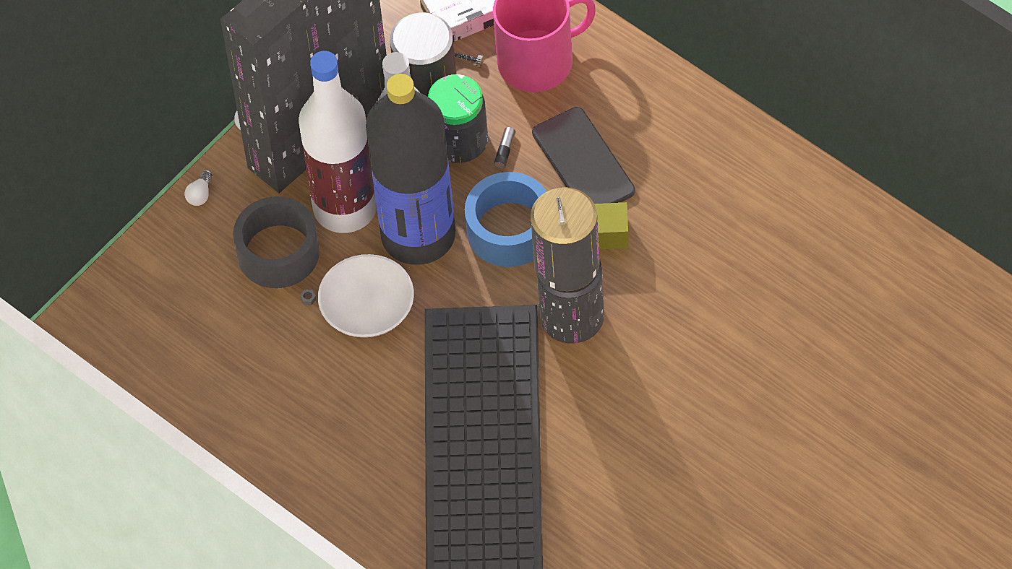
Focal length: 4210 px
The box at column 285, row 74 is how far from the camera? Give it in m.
4.79

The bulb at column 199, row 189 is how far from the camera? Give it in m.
4.94

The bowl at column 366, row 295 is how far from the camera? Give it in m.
4.88

